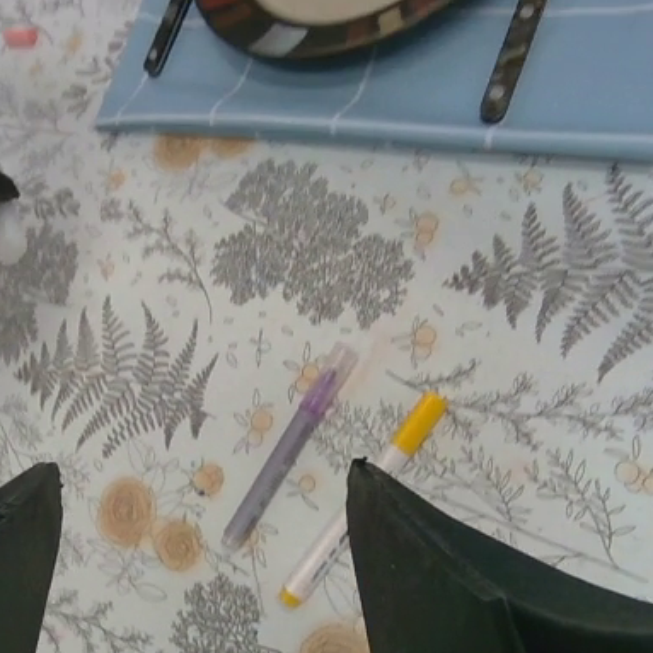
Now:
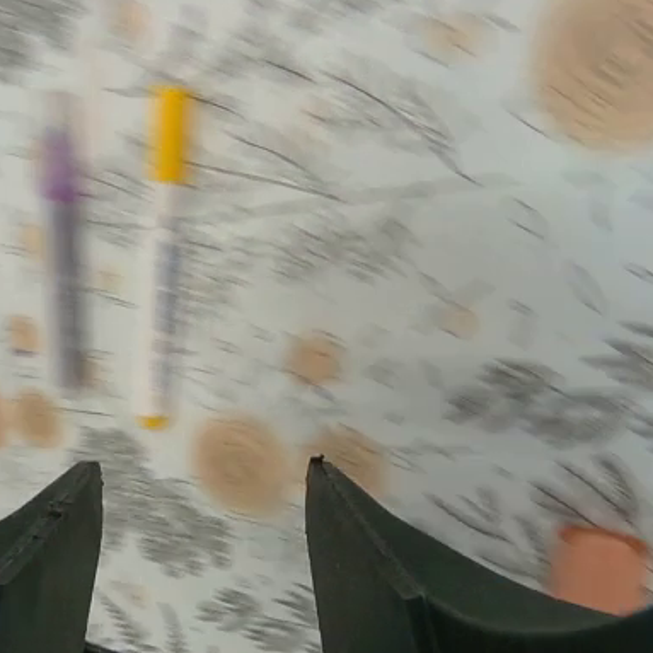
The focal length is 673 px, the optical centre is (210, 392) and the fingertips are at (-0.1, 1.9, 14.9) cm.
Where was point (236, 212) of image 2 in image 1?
[438, 496]
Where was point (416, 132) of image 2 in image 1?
[592, 517]
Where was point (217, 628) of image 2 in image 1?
out of view
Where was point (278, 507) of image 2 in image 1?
out of view
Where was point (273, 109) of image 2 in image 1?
[499, 449]
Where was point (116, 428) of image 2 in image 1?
[249, 588]
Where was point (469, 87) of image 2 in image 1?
[638, 510]
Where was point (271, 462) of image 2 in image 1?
out of view
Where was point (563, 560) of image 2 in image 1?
out of view
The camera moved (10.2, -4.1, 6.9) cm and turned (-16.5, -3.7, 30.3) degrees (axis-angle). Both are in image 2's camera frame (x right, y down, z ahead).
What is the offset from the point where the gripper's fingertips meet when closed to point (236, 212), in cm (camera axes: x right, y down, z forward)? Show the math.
In image 1: (438, 496)
Lens distortion: small
Without the rotation = (438, 496) rotated by (16.5, 3.7, -30.3) degrees = (463, 162)
Disparity in x = 463 - 236 = 227 px
Pixels from centre = 463 - 210 = 253 px
Depth = (focal length × move right - pixels from centre × move ahead) / disparity = (673 × 10.2 - 253 × 6.9) / 227 = (6864.6 - 1745.7) / 227 = 5118.9 / 227 = 22.6 cm
Right of the camera = (x - centre x) × depth / focal length = (236 - 210) × 22.6 / 673 = 0.9 cm
Down from the camera = (y - centre y) × depth / focal length = (212 - 392) × 22.6 / 673 = -6.0 cm
From the fingertips = (right, down, depth) - fingertips = (0.9, -6.0, 22.6) - (-0.1, 1.9, 14.9) = (1.0, -7.9, 7.7) cm
Would the fingertips close on that exact spot? no
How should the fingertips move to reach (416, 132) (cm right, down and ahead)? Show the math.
In image 1: (592, 517)
Lens distortion: small
Without the rotation = (592, 517) rotated by (16.5, 3.7, -30.3) degrees = (623, 94)
Disparity in x = 623 - 416 = 207 px
Pixels from centre = 623 - 210 = 413 px
Depth = (focal length × move right - pixels from centre × move ahead) / disparity = (673 × 10.2 - 413 × 6.9) / 207 = (6864.6 - 2849.7) / 207 = 4014.9 / 207 = 19.4 cm
Right of the camera = (x - centre x) × depth / focal length = (416 - 210) × 19.4 / 673 = 5.9 cm
Down from the camera = (y - centre y) × depth / focal length = (132 - 392) × 19.4 / 673 = -7.5 cm
From the fingertips = (right, down, depth) - fingertips = (5.9, -7.5, 19.4) - (-0.1, 1.9, 14.9) = (6.0, -9.4, 4.5) cm
Would the fingertips close on that exact spot? no
